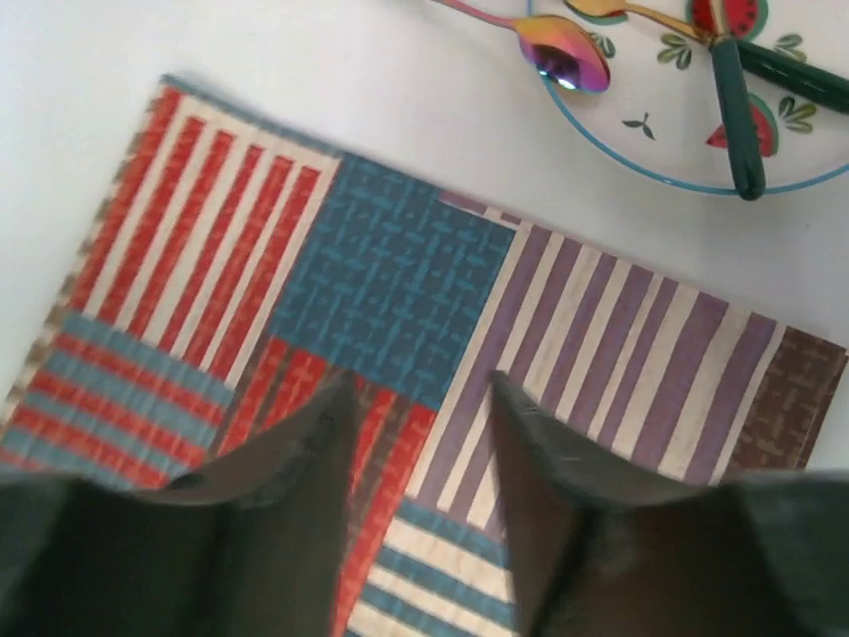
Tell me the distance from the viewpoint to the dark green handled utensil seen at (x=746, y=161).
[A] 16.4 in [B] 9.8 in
[B] 9.8 in
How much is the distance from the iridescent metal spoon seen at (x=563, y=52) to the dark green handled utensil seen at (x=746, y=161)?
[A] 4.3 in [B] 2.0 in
[A] 4.3 in
